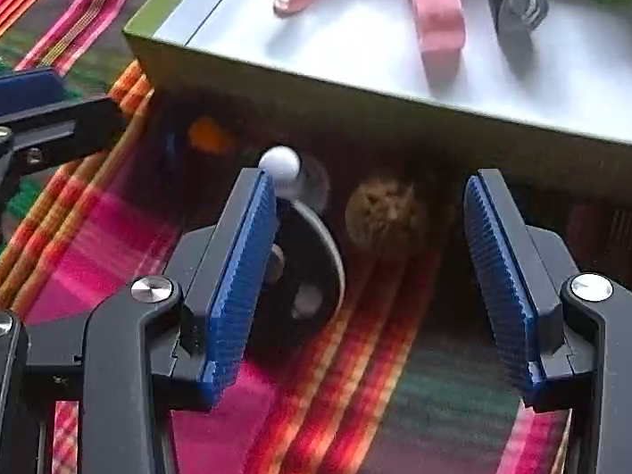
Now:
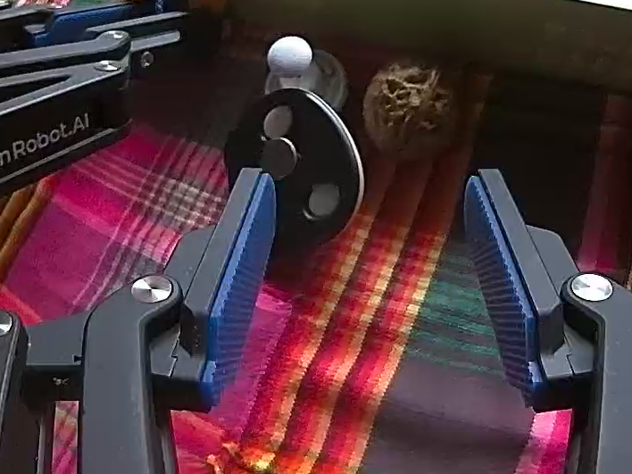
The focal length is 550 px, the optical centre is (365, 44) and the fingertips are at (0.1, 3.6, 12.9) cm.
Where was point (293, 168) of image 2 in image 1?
[280, 274]
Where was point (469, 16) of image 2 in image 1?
[446, 129]
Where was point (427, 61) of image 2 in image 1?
[406, 170]
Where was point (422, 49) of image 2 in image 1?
[402, 149]
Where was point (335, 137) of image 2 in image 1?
[318, 242]
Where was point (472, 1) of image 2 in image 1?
[450, 119]
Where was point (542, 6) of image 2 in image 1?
[514, 130]
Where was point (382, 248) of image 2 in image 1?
[359, 340]
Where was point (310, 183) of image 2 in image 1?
[295, 284]
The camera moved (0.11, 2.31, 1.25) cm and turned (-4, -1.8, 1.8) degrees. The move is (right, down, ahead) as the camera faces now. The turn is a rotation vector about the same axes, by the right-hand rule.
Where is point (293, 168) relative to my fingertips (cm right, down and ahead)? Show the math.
In image 1: (280, 274)
Lens distortion: too large to triangulate
Depth ≈ 13.9 cm
Right of the camera = (x − centre x) × depth ÷ focal length = (293 − 365) × 13.9 ÷ 550 = -1.8 cm
Down from the camera = (y − centre y) × depth ÷ focal length = (168 − 44) × 13.9 ÷ 550 = 3.1 cm
From the fingertips = (right, down, depth) − fingertips = (-1.8, 3.1, 13.9) − (0.1, 3.6, 12.9) = (-1.9, -0.5, 1.0) cm
If I closed now, would that point be between the fingertips? maybe
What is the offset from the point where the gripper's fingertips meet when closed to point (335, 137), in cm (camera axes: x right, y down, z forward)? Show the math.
In image 1: (318, 242)
Lens distortion: too large to triangulate
Depth ≈ 14.0 cm
Right of the camera = (x − centre x) × depth ÷ focal length = (335 − 365) × 14.0 ÷ 550 = -0.8 cm
Down from the camera = (y − centre y) × depth ÷ focal length = (137 − 44) × 14.0 ÷ 550 = 2.4 cm
From the fingertips = (right, down, depth) − fingertips = (-0.8, 2.4, 14.0) − (0.1, 3.6, 12.9) = (-0.9, -1.2, 1.1) cm
If I closed now, would that point be between the fingertips? maybe
